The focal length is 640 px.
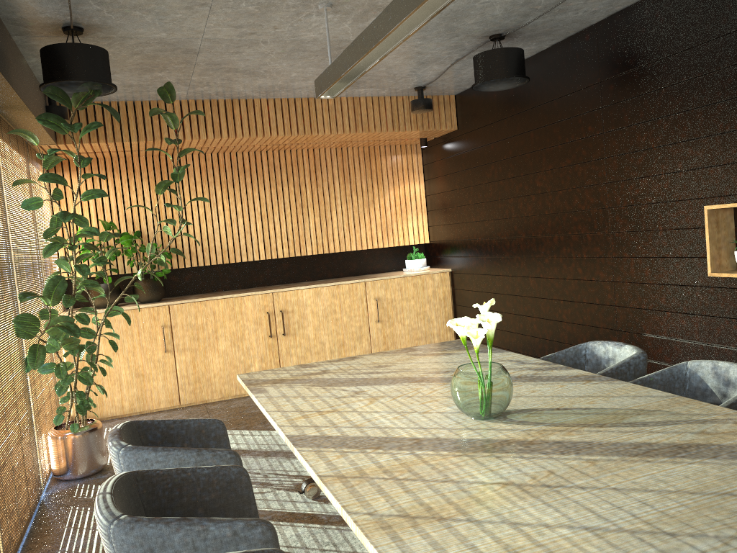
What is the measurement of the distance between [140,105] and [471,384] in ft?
17.8

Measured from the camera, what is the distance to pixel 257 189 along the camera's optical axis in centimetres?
841

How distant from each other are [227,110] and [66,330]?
345cm

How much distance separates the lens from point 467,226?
815cm

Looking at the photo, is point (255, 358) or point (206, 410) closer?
point (206, 410)

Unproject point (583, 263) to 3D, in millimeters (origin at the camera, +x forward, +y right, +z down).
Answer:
(6081, 2047, -127)

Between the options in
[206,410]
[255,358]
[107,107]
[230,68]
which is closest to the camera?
[107,107]

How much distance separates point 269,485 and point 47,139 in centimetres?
406

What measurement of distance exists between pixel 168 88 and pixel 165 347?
10.5 feet

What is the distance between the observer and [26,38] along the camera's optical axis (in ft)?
15.3

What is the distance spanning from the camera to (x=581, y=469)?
7.54 feet

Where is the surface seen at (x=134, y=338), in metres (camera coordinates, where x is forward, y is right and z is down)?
(7.39, -2.71, 0.72)

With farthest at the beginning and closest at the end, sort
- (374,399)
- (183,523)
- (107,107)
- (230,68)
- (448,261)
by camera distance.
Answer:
(448,261) → (230,68) → (107,107) → (374,399) → (183,523)

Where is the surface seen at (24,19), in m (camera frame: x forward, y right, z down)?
(4.29, -2.31, -1.73)

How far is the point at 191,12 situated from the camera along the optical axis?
14.6 feet

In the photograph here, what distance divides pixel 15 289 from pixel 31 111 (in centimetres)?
143

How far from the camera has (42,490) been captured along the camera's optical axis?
5.07m

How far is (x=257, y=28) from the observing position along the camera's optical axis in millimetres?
4910

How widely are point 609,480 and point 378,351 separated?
628cm

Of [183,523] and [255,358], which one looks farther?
[255,358]

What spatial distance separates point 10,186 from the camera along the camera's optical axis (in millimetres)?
5231

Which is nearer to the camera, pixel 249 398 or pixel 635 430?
pixel 635 430

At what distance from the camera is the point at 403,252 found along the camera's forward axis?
9354 millimetres
